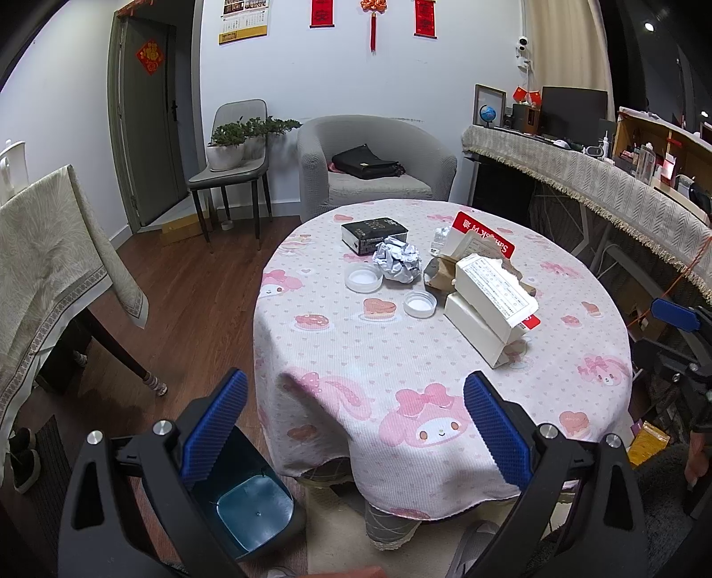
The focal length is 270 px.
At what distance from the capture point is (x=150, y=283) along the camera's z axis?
115.0 centimetres

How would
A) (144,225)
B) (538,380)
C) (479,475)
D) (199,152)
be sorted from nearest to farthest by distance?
(479,475), (538,380), (199,152), (144,225)

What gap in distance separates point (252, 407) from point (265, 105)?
156.9 centimetres

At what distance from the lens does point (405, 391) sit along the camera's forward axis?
0.181 meters

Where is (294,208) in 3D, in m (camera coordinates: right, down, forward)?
(-0.394, -0.574, 1.723)

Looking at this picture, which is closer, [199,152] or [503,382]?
[503,382]

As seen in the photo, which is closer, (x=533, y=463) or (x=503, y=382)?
(x=533, y=463)

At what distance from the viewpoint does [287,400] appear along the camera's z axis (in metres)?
0.214

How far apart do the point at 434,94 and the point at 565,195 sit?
1.001 metres

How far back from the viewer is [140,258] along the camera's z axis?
135.4 cm

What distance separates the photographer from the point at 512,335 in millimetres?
176

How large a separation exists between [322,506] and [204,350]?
25.28 inches

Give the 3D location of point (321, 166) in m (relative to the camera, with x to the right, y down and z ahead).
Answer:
(-0.126, -0.503, 0.984)

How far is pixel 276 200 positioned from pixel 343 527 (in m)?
1.770

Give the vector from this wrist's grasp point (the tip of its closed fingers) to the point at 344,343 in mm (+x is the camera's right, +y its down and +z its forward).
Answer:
(-7, 4, 86)

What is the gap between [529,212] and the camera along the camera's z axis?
1.499 metres

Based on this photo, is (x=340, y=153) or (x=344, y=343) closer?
(x=344, y=343)

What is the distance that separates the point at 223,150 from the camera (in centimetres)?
113.3

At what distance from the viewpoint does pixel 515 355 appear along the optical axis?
20.3 cm

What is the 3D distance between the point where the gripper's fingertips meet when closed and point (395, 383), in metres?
0.069

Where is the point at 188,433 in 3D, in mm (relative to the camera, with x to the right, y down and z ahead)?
(-49, 41, 62)

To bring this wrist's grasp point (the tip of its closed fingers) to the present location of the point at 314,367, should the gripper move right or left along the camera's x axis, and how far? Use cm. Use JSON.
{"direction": "left", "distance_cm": 2.9}

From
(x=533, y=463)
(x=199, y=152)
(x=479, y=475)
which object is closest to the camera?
(x=533, y=463)

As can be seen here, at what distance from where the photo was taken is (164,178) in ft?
6.470

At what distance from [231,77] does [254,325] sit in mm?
1751

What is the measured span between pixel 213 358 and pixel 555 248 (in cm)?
98.4

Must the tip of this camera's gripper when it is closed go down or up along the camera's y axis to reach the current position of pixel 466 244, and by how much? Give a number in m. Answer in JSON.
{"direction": "up", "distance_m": 0.077}
